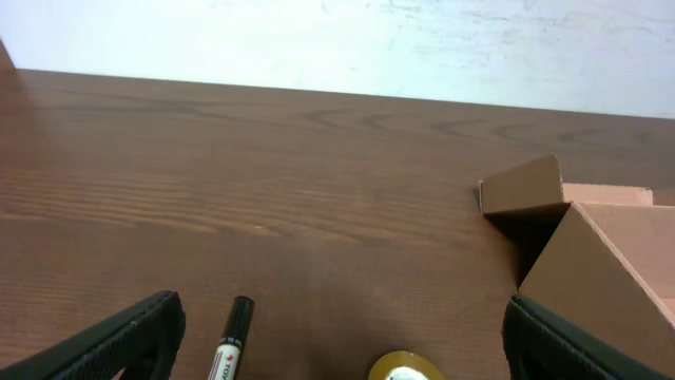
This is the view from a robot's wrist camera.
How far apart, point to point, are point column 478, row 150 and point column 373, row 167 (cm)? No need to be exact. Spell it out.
sixteen centimetres
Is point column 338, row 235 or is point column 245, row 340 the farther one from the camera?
point column 338, row 235
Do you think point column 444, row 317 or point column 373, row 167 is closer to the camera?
point column 444, row 317
